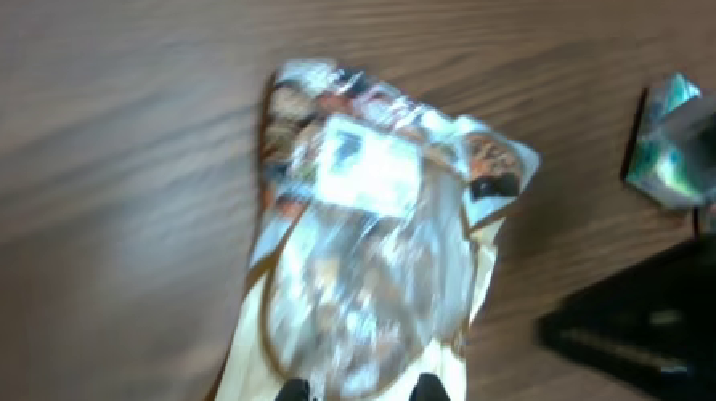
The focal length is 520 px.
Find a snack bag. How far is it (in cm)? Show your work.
Pixel: (389, 177)
Opposite edges: (247, 283), (464, 331)
Size in the image = sqrt((464 - 247)^2 + (331 - 283)^2) = 222 px
Real size ≈ 11.5 cm
Distance from the camera = focal length * real size / size in the image = 520 * 11.5 / 222 = 26.9 cm
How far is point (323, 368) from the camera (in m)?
0.247
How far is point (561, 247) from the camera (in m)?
0.329
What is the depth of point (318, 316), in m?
0.245
